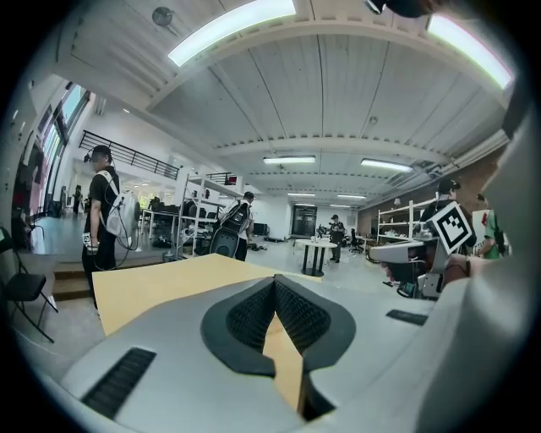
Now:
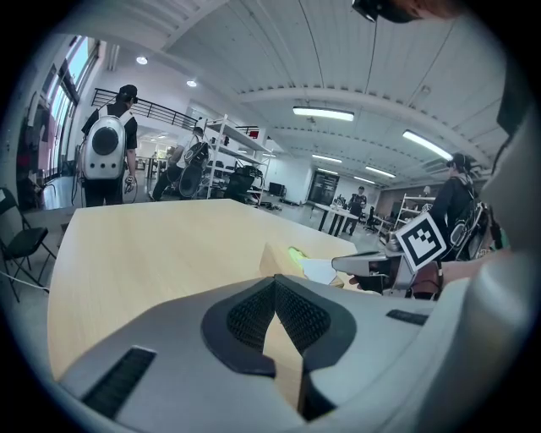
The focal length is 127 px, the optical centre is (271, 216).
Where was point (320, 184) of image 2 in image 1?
[301, 217]
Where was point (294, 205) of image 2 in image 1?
[279, 242]
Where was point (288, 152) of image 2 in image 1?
[266, 193]
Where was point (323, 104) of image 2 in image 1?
[288, 152]
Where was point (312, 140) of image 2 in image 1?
[285, 181]
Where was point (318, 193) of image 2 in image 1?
[300, 225]
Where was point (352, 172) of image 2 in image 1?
[327, 201]
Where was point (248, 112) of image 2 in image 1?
[226, 164]
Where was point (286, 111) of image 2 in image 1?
[257, 161]
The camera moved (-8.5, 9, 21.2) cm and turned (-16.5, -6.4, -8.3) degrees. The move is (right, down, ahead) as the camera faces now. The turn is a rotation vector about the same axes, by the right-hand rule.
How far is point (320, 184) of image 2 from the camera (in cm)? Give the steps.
In image 1: (301, 217)
Lens distortion: small
Without the rotation = (301, 217) rotated by (16.5, 6.4, 8.3) degrees = (320, 185)
Disparity in y = 185 - 184 = 1 px, too small to triangulate
Estimated depth ≈ 516.7 cm
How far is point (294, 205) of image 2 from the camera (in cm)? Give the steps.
In image 1: (279, 242)
Lens distortion: small
Without the rotation = (279, 242) rotated by (16.5, 6.4, 8.3) degrees = (292, 207)
Disparity in x = 292 - 294 = -2 px, too small to triangulate
Estimated depth ≈ 546.3 cm
